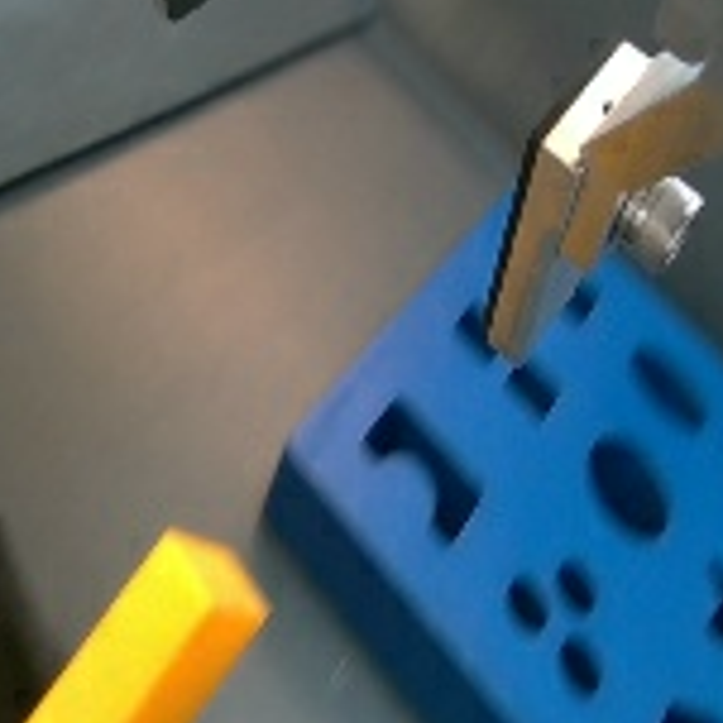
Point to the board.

(375, 596)

